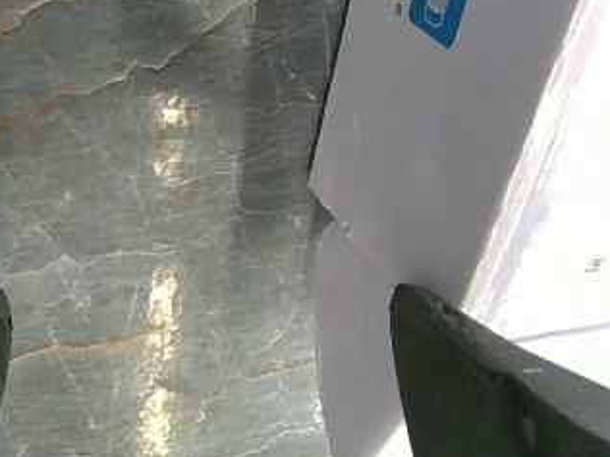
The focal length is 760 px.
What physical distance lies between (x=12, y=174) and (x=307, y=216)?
7.6 cm

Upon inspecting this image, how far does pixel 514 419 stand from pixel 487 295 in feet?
0.168

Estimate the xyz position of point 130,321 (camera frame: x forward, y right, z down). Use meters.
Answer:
(0.193, -0.045, 0.024)

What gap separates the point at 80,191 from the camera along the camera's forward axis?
0.164m

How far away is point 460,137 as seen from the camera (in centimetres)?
13.9

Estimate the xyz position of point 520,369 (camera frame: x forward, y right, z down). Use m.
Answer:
(0.105, 0.028, 0.019)

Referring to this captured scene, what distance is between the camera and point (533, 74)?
123 millimetres

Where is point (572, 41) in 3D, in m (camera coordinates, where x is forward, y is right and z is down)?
(0.118, 0.040, -0.028)

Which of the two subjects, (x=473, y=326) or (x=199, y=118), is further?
(x=199, y=118)

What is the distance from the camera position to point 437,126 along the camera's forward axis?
144 millimetres

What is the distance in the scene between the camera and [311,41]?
167mm

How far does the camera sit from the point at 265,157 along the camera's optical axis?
180mm

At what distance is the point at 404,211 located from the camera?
155 millimetres

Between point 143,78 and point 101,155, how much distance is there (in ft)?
0.065

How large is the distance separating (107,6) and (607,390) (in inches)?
4.25

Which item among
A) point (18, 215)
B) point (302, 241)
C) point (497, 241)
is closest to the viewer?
point (497, 241)

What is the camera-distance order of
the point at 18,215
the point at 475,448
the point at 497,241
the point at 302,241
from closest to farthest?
the point at 475,448 → the point at 497,241 → the point at 18,215 → the point at 302,241

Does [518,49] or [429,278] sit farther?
[429,278]

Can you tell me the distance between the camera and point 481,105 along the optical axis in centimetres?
13.3

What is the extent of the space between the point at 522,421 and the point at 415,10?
82 millimetres

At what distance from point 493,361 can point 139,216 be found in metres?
0.095

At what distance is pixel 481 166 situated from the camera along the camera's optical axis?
13.5 cm
